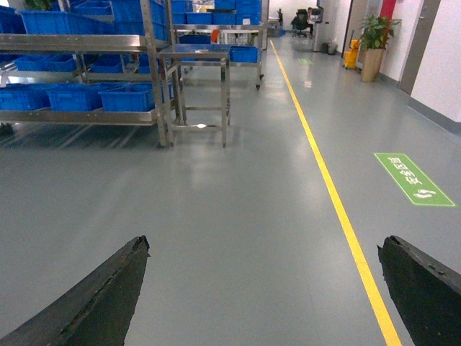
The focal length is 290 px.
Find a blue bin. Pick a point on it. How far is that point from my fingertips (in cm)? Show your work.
Where the fingertips would meet: pixel (261, 244), depth: about 10.1 cm
Blue bin: pixel (132, 97), depth: about 222.2 cm
Ahead = object depth - fingertip depth = 222.2 - 10.1 = 212.1 cm
Right of the fingertips: about -80.8 cm
Down from the fingertips: about -65.1 cm
Distance = sqrt(ahead^2 + right^2 + down^2) = sqrt(212.1^2 + (-80.8)^2 + (-65.1)^2) = 236.1 cm
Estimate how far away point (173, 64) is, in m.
2.541
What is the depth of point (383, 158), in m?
2.418
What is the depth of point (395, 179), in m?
2.129
